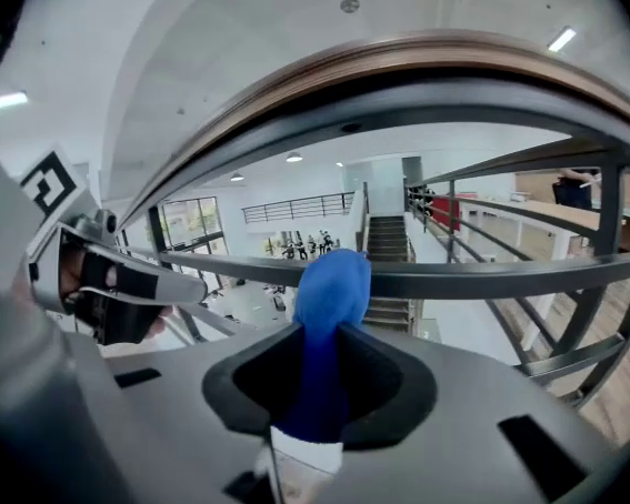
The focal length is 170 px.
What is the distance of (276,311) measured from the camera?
5.76 meters

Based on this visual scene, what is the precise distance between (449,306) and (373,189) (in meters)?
6.86

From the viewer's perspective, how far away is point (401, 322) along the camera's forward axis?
3481mm

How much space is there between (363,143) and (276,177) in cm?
420.8

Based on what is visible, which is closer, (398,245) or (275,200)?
(398,245)

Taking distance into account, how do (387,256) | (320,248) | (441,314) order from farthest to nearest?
(320,248) > (387,256) > (441,314)

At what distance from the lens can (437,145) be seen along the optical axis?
13.182 ft

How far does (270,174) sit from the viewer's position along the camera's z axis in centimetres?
730.8

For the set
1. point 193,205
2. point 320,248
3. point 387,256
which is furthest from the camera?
point 320,248

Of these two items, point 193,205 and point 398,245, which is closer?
point 398,245

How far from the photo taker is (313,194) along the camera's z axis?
6812mm

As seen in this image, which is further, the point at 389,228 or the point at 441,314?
the point at 389,228

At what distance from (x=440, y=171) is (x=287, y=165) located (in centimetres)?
597.5

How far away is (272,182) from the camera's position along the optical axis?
24.443ft

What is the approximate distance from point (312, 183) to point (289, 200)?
1.32 m

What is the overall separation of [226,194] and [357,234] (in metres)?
6.85

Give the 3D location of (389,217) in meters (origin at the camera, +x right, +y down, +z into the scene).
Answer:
(2.614, -1.211, 5.488)

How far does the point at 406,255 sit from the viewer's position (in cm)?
441.4

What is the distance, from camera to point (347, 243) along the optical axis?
11.828 feet

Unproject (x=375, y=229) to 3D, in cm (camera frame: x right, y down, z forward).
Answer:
(201.9, -75.5, 539.8)

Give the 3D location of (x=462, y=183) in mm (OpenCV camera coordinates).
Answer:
(4664, -2089, 3965)

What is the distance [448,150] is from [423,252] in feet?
14.76

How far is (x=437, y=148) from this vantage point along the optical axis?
4040 mm
